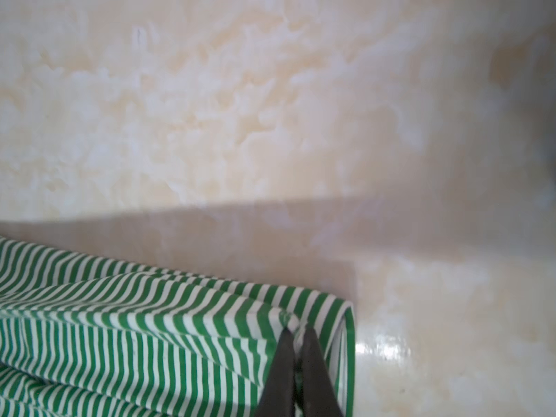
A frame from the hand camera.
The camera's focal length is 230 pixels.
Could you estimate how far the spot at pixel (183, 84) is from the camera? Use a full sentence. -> In camera coordinates, the spot at pixel (183, 84) has a depth of 15.9cm.
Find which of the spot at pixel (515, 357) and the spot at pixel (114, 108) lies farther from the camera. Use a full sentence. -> Comparing the spot at pixel (515, 357) with the spot at pixel (114, 108), the object at greater depth is the spot at pixel (114, 108).
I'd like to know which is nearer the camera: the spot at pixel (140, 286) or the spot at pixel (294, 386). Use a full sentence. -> Looking at the spot at pixel (140, 286) and the spot at pixel (294, 386), what sits nearer the lens is the spot at pixel (294, 386).
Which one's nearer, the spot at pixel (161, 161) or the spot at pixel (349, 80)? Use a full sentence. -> Depth-wise, of the spot at pixel (161, 161) and the spot at pixel (349, 80), the nearer is the spot at pixel (349, 80).
